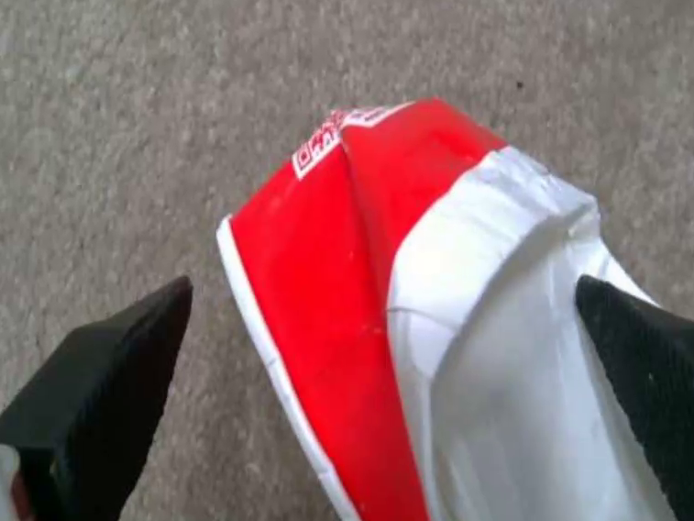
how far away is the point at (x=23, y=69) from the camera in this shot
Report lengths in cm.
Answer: 18.7 centimeters
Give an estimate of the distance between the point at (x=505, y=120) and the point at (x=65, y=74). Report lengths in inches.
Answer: 7.0 inches
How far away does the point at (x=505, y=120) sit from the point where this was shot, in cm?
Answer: 17.0 centimeters
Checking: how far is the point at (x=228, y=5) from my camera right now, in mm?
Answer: 184 millimeters
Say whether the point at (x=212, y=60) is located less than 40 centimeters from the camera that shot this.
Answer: yes
